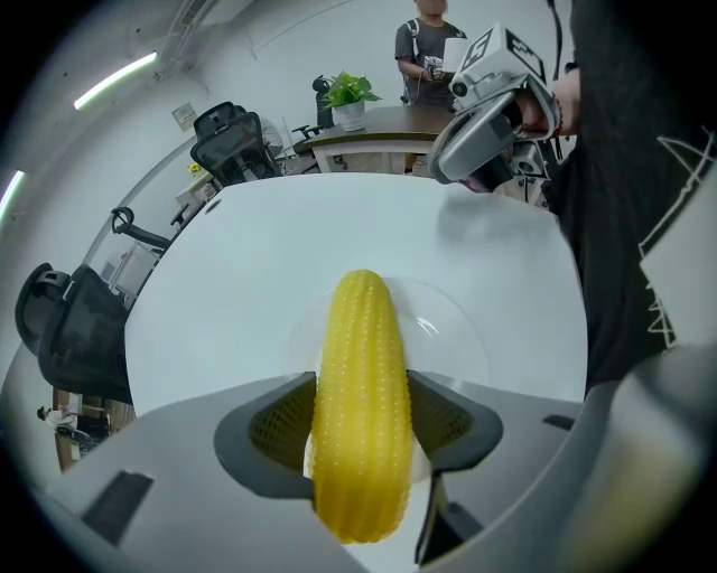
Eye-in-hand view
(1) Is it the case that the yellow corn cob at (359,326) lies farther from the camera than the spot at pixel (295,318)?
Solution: no
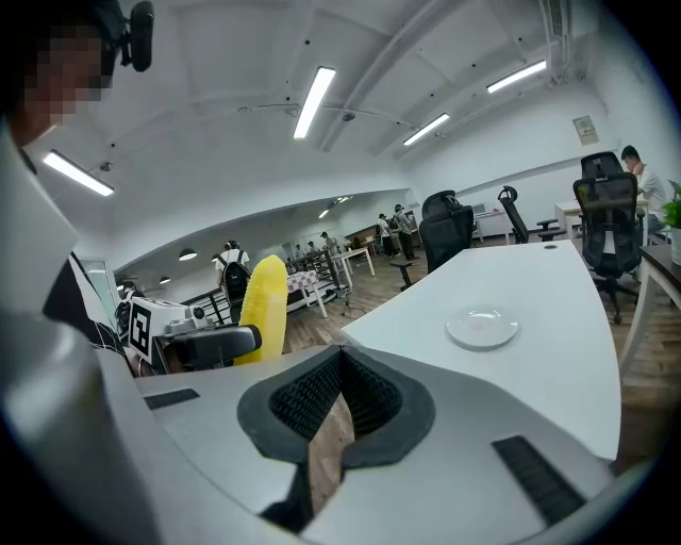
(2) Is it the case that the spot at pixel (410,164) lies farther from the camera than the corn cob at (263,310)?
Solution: yes
